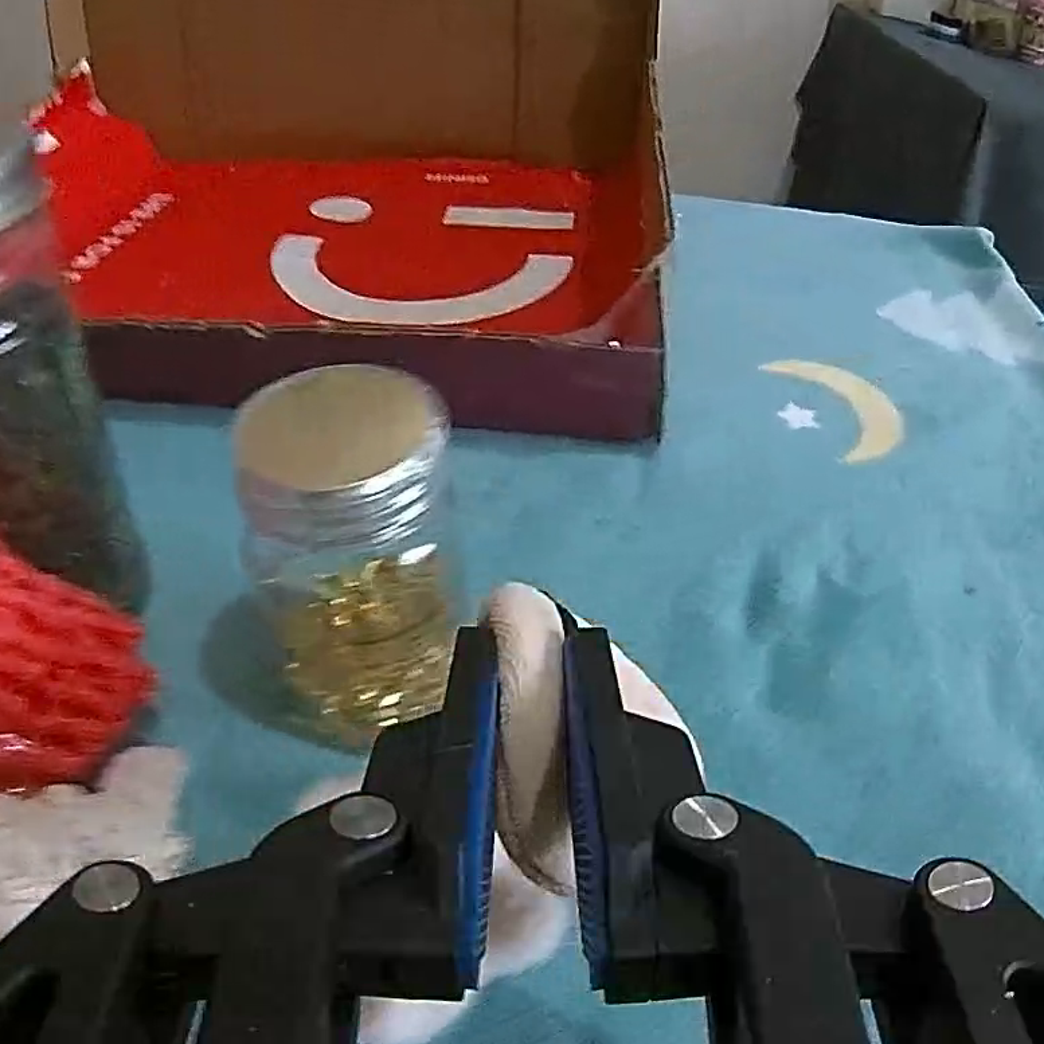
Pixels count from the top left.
- Would the silver lid near column 333, row 450 make it through a 0.02 m-wide passage?
- Nope
- Quick one: depth of the cardboard box near column 423, row 43? Give it in m.
- 0.43 m
- Report the depth value at the silver lid near column 333, row 450. Give it in m.
- 0.14 m
